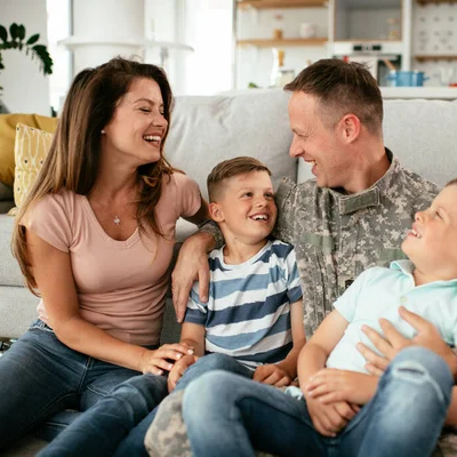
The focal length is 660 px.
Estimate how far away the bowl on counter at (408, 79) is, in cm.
607.4
